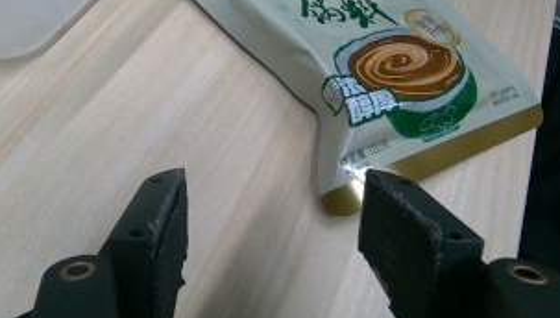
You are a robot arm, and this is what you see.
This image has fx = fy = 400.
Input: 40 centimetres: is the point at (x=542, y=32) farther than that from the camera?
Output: Nope.
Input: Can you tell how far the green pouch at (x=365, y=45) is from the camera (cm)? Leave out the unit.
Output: 17.6
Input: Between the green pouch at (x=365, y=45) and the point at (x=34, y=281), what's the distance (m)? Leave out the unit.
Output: 0.155
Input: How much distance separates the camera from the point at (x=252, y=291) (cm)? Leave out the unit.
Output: 13.5
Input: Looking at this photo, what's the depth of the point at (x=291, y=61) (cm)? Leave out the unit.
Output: 16.5
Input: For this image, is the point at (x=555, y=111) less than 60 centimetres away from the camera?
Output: Yep.
